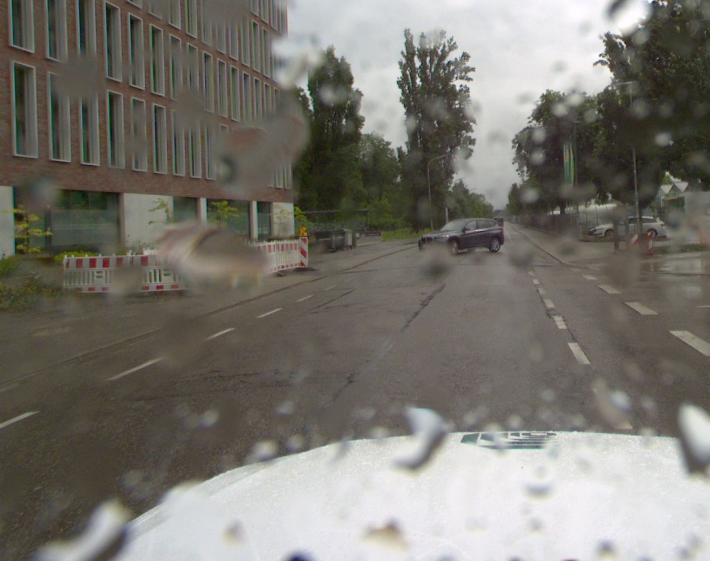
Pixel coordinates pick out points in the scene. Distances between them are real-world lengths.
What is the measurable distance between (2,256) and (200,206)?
12730mm

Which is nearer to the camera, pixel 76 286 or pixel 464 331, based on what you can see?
pixel 464 331

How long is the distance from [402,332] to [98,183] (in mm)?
20070

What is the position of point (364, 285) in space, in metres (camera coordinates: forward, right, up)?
(13.66, 0.35, -0.09)

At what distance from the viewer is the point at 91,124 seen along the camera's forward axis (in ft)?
78.9

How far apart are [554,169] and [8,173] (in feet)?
121

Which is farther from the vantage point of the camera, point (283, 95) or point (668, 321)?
point (283, 95)

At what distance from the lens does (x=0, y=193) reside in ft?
67.7

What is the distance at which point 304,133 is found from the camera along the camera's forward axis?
263 ft

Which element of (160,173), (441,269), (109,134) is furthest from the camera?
(160,173)

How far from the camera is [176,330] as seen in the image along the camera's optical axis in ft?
33.4

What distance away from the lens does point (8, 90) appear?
20667 millimetres

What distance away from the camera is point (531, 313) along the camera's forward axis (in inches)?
335

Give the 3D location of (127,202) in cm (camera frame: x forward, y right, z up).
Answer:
(2589, -852, 321)

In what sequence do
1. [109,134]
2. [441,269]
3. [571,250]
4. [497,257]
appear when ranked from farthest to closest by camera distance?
[109,134] > [571,250] > [497,257] > [441,269]

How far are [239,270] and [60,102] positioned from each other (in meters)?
10.4

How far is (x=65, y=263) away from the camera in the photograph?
17.8 metres

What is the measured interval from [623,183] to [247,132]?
72.7 feet

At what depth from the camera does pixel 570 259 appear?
19373 millimetres

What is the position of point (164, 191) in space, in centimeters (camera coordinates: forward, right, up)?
(2818, -783, 397)

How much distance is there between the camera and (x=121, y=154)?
2540 centimetres

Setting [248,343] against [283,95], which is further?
[283,95]

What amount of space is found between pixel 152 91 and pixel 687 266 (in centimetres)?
2305
